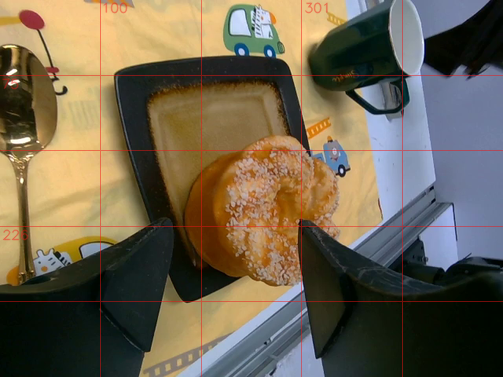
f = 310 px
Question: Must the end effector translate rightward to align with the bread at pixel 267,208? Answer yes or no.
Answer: Yes.

